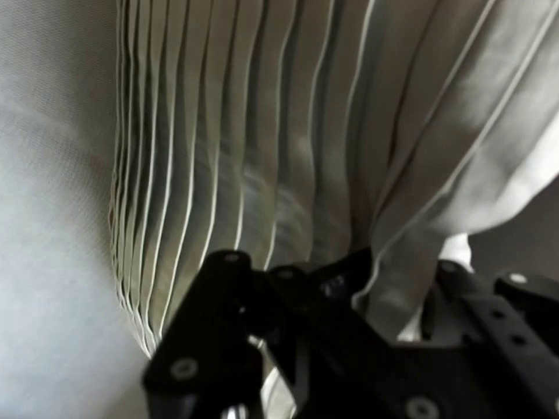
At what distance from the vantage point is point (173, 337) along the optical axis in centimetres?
9.5

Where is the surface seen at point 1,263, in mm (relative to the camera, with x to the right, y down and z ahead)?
(-242, 47, 389)

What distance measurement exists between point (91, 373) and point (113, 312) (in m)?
0.099

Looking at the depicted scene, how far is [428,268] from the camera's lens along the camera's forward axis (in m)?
0.127

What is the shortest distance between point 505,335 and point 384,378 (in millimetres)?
32

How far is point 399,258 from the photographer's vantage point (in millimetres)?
133

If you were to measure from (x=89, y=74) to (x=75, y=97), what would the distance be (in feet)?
0.068

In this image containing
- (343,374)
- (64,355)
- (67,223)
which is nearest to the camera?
(343,374)

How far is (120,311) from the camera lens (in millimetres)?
435

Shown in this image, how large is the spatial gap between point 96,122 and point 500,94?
0.290 metres

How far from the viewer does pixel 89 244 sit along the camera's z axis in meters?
0.386

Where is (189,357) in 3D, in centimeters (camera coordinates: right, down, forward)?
(-1.8, 3.1, 8.9)

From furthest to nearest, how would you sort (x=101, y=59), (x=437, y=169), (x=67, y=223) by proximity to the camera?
(x=67, y=223) → (x=101, y=59) → (x=437, y=169)

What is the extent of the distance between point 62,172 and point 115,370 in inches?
9.81

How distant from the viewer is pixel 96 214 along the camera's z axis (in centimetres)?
37.0

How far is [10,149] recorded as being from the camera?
13.08 inches

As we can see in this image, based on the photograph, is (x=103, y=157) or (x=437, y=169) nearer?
(x=437, y=169)

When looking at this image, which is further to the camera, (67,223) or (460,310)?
(67,223)

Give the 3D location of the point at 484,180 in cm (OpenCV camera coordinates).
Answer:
(5.9, -0.9, 12.1)

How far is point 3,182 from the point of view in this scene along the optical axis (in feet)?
1.137

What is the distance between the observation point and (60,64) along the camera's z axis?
30.1 centimetres

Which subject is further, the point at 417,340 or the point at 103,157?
the point at 103,157
